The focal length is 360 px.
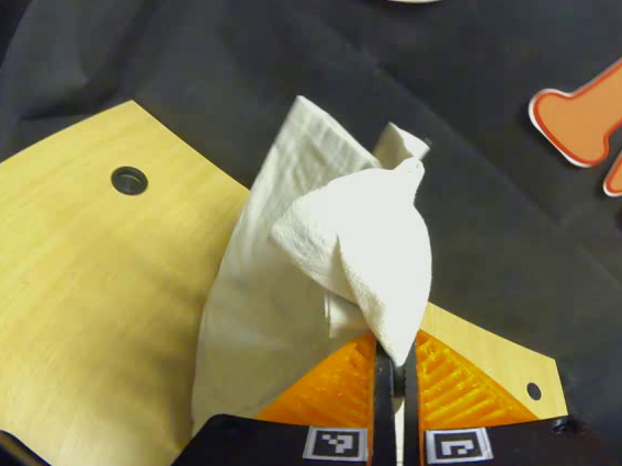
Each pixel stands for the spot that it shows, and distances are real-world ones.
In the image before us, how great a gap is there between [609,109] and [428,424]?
0.388 m

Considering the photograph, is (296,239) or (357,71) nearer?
(296,239)

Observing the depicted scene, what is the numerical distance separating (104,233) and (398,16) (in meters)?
0.472

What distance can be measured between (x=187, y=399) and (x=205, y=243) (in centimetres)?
25.6

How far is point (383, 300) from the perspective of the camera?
4.73 inches

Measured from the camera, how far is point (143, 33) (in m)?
0.477

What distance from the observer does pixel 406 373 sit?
0.352 feet

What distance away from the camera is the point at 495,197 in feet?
1.282

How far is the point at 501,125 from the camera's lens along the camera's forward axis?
1.072ft

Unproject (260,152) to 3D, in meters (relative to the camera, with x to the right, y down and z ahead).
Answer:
(-0.087, -0.146, 0.563)

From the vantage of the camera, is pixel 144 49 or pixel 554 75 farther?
pixel 144 49

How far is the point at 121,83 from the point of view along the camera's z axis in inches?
22.04

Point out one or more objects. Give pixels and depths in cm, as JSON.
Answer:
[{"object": "white trousers", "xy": [309, 263], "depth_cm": 13.5}]

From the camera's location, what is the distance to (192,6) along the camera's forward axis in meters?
0.421

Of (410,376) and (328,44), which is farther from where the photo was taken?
(328,44)

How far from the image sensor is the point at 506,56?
0.905 ft

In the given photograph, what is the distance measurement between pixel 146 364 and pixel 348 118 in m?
0.423

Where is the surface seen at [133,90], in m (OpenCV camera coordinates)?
(-0.365, -0.285, 0.571)
